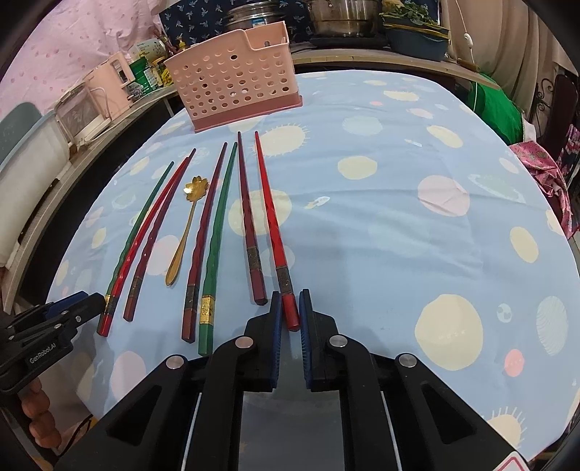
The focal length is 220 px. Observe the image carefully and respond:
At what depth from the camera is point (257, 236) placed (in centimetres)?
16.3

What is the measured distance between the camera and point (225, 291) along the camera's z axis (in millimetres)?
141

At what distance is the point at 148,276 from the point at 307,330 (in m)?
0.151

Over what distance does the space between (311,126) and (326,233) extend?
0.524 feet

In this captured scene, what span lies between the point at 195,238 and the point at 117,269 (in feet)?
0.323

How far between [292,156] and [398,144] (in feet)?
0.361

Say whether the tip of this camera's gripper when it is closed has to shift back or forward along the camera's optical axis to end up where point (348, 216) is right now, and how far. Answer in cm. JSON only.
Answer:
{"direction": "forward", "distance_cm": 2.6}

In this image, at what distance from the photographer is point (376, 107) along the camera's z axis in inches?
9.90

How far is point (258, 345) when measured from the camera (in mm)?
75

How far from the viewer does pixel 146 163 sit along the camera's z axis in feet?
0.995

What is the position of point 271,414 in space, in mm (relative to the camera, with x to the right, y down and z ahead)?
(-11, 89, 92)

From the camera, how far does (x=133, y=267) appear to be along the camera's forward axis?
17.2cm

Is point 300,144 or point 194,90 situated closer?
point 300,144

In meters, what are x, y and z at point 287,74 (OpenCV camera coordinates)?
(-0.006, -0.239, 0.251)

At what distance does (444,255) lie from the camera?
122 millimetres

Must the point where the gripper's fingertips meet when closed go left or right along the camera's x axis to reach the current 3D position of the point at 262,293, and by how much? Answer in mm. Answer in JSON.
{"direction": "left", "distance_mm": 19}

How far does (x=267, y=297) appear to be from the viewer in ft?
0.438

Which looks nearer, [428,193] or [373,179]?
[428,193]

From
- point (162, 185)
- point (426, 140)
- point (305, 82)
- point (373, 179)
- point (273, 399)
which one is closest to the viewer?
point (273, 399)

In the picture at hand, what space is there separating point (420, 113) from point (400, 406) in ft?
1.063

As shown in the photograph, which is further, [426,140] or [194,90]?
[194,90]

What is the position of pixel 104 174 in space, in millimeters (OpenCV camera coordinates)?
(-592, -218, 501)

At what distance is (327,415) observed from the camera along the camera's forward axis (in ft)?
0.286

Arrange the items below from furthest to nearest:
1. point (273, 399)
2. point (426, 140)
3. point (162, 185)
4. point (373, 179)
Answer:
1. point (162, 185)
2. point (426, 140)
3. point (373, 179)
4. point (273, 399)

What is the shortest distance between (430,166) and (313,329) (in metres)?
0.179

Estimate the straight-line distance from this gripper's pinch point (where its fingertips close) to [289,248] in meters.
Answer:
0.040

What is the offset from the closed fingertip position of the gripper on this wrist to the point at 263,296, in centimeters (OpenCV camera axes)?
(-1.8, -0.5, 0.2)
